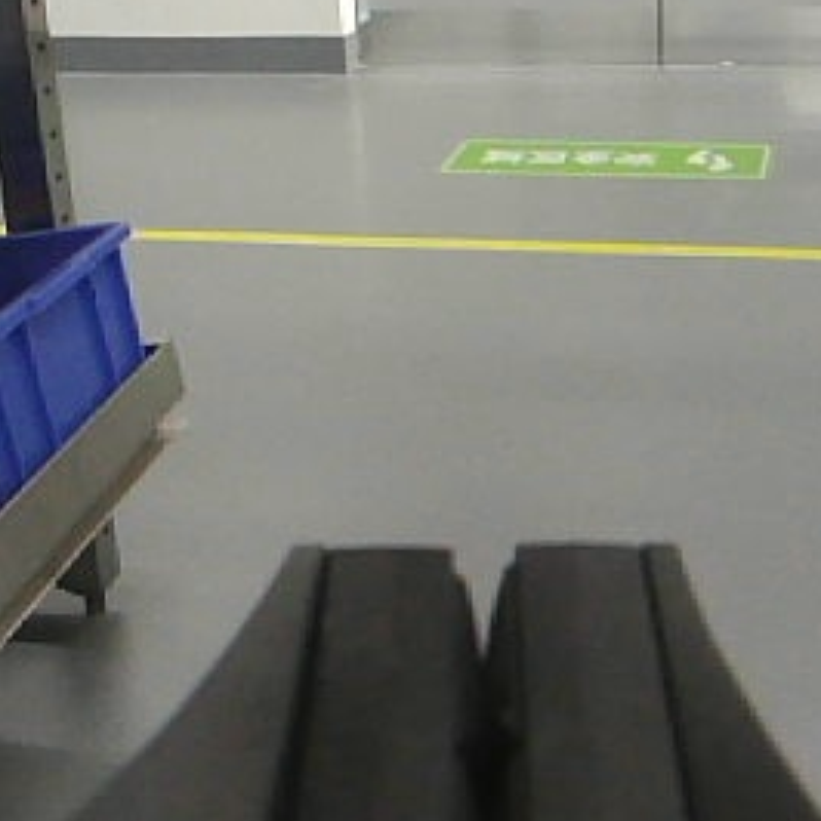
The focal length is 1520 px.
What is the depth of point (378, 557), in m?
0.138
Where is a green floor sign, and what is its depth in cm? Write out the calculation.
Position in the image: (486, 155)
Edge pixels: (452, 157), (770, 162)
Span in pixels = √((770 − 452)² + (162 − 157)²) = 318 px
True span ≈ 71.6 cm
Distance from the camera = focal length × true span / span in pixels = 1520 × 71.6 / 318 = 342.2 cm
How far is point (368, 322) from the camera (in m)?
2.603
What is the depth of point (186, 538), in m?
1.965
